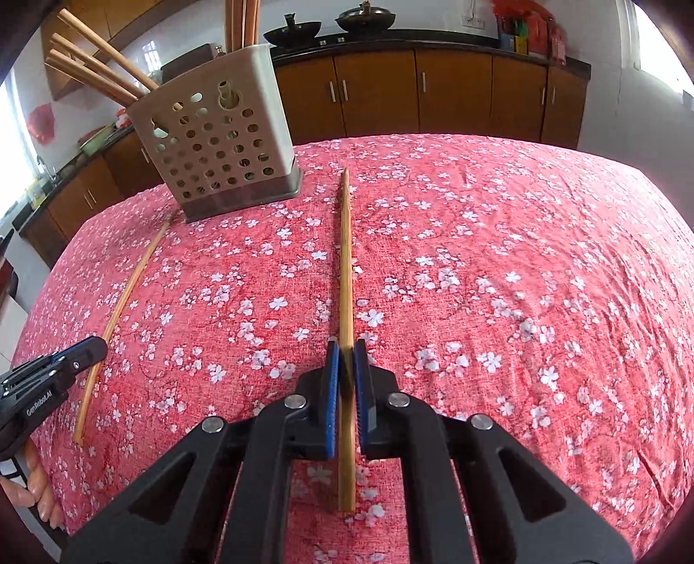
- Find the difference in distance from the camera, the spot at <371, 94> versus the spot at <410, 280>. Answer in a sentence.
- The offset in depth of the spot at <371, 94> relative to the spot at <410, 280> is 88.0 cm.
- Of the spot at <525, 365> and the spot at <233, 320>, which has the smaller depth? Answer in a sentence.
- The spot at <525, 365> and the spot at <233, 320> differ in depth, and the closer of them is the spot at <525, 365>.
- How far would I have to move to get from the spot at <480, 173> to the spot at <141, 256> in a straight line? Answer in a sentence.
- As the crow flies, the spot at <480, 173> to the spot at <141, 256> is 36.3 cm.
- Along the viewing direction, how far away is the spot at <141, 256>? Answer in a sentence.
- The camera depth at the spot at <141, 256> is 22.4 cm.
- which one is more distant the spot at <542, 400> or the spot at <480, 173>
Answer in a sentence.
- Between the spot at <542, 400> and the spot at <480, 173>, the more distant from the lens is the spot at <480, 173>.
